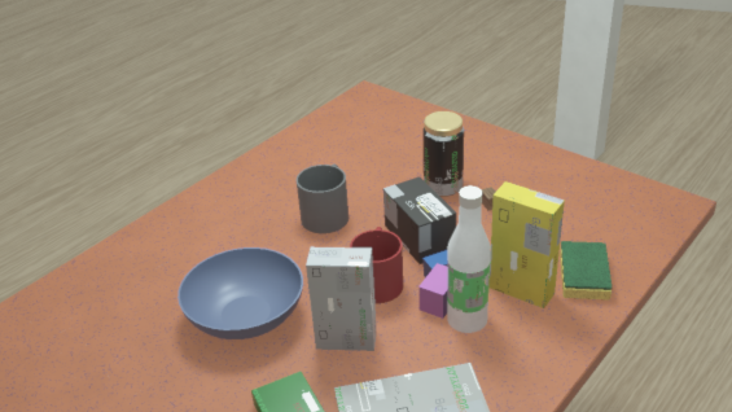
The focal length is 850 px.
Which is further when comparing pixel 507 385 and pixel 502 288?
pixel 502 288

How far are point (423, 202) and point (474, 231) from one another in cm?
23.5

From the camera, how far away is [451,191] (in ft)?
4.98

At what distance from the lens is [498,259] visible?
1282mm

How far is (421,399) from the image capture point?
3.728ft

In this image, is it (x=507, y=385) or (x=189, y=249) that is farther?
(x=189, y=249)

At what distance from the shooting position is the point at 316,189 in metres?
1.50

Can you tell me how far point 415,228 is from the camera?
1.35 m

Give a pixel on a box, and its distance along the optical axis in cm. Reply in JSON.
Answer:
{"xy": [289, 410], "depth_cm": 111.5}

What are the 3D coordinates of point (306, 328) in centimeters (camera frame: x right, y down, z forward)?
(-8.8, 18.2, 127.6)

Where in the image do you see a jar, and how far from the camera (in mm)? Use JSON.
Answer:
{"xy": [443, 153], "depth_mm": 1469}

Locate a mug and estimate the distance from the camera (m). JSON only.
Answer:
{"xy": [388, 268], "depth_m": 1.275}

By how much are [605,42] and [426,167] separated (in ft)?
4.75

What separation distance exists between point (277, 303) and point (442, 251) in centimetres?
26.9

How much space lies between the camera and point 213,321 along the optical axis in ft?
4.23

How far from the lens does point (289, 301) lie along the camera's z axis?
4.266 ft

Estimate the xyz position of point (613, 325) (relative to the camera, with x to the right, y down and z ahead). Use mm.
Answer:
(365, 177, 1244)

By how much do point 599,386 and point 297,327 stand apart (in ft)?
3.77

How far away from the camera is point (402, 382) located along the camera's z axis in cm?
116.2

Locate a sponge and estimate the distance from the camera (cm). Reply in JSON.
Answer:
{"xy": [584, 270], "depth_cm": 130.7}
